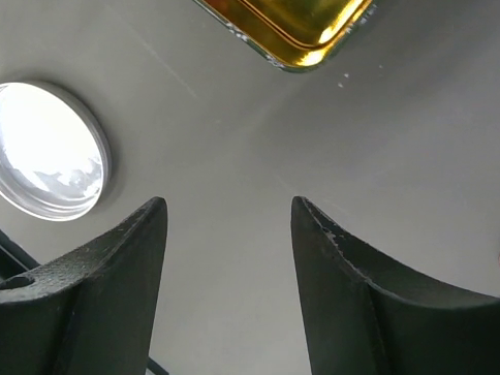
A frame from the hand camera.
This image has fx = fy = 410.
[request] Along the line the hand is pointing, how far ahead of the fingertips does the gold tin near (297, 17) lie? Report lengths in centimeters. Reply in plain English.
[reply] The along-axis distance from the fingertips to the gold tin near (297, 17) works out to 7.7 centimeters.
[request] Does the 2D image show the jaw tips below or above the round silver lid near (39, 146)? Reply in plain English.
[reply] In the 2D image, the jaw tips are below the round silver lid near (39, 146).
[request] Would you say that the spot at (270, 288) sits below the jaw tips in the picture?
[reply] Yes.
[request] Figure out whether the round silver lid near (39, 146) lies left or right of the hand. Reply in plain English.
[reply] Horizontally, the round silver lid near (39, 146) is offset from the gripper to the left.
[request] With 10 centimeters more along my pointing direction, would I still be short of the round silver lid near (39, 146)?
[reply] No
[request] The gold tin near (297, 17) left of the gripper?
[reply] No
